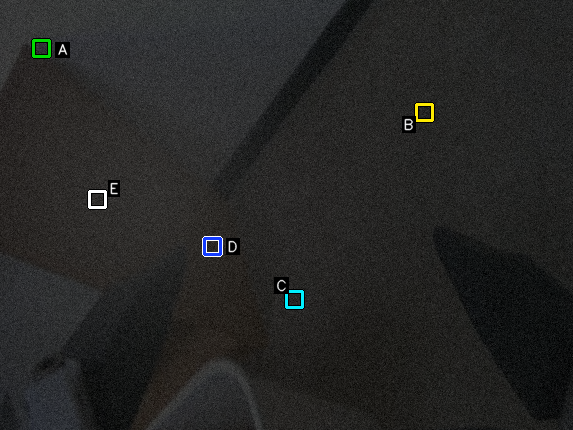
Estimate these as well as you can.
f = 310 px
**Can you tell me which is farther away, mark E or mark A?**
mark A

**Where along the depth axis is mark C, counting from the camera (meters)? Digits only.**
0.552

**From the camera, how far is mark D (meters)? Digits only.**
0.581

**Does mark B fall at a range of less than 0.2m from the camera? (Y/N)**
N

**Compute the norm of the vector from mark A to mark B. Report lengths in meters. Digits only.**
0.634

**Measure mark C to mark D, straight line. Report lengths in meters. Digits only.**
0.173

